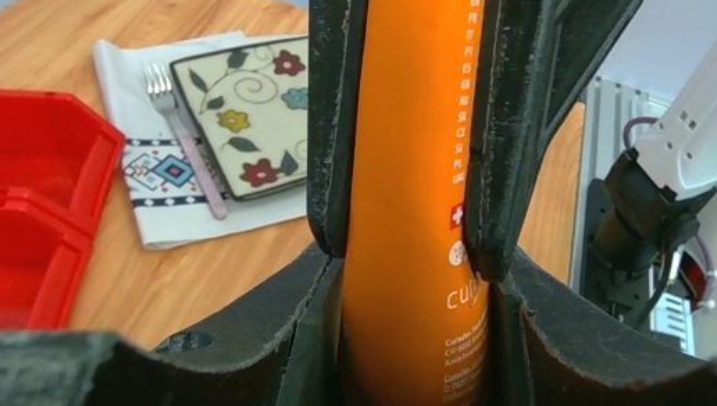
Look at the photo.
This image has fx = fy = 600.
(1) Of the two, the spot at x=467, y=60 and the spot at x=91, y=57, which is closest to the camera?
a: the spot at x=467, y=60 b: the spot at x=91, y=57
Solution: a
(2) Find out if the spot at x=104, y=47 is farther than 200 cm from the camera
a: No b: Yes
Solution: a
(3) Which one is less deep in the scene, the spot at x=448, y=47 or the spot at x=93, y=4?
a: the spot at x=448, y=47 b: the spot at x=93, y=4
Solution: a
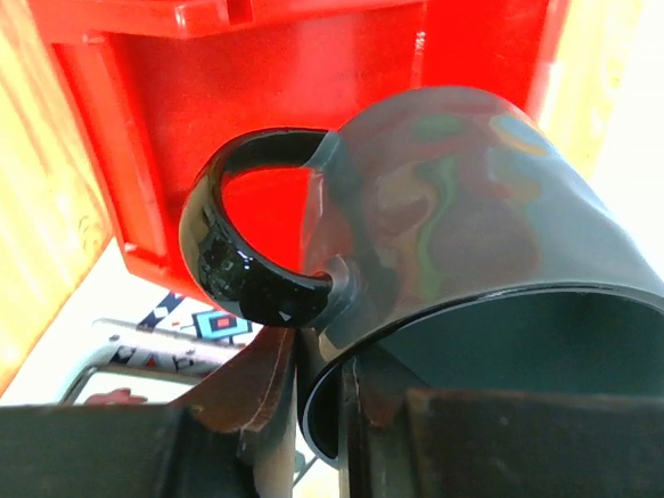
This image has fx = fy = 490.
(4) Of the two, the spot at x=260, y=59 and the spot at x=351, y=194, which is closest to the camera?
a: the spot at x=351, y=194 b: the spot at x=260, y=59
Solution: a
(5) Find out if the spot at x=475, y=414 is farther than 8.2 cm from the camera
a: No b: Yes
Solution: a
(6) Which one is less deep in the scene, the spot at x=272, y=193 or the spot at x=210, y=184?
a: the spot at x=272, y=193 b: the spot at x=210, y=184
Solution: b
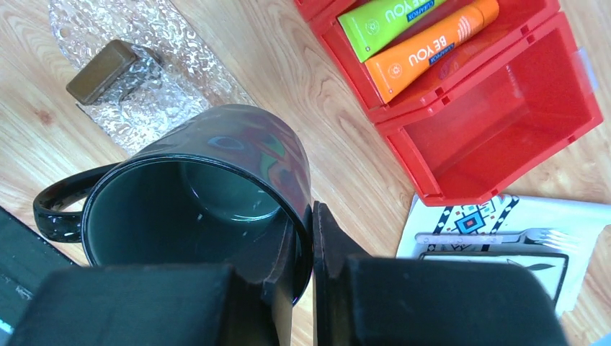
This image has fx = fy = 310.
(7) Of the two, the spot at x=99, y=261 and the spot at x=461, y=213, which is closest to the camera?
a: the spot at x=461, y=213 b: the spot at x=99, y=261
Solution: b
(8) Find out if the spot at x=435, y=47 is farther than 40 cm from the camera
a: No b: Yes
Solution: a
(9) Which one is less deep in the scene, the spot at x=168, y=177 or the spot at x=310, y=18?
a: the spot at x=168, y=177 b: the spot at x=310, y=18
Solution: a
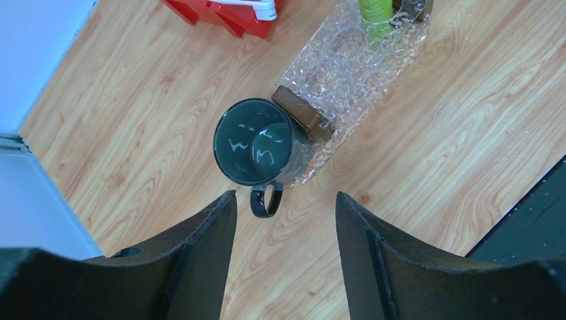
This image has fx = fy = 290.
(10) Of the two, the spot at x=417, y=73 and the spot at x=273, y=29, which is closest to the camera?
a: the spot at x=417, y=73 b: the spot at x=273, y=29
Solution: a
(11) Find out if the spot at x=374, y=267 is farther than 4 cm from the camera
a: No b: Yes
Solution: b
(12) Which one is less deep in the scene, the spot at x=337, y=82 or the spot at x=251, y=19?
a: the spot at x=251, y=19 b: the spot at x=337, y=82
Solution: b
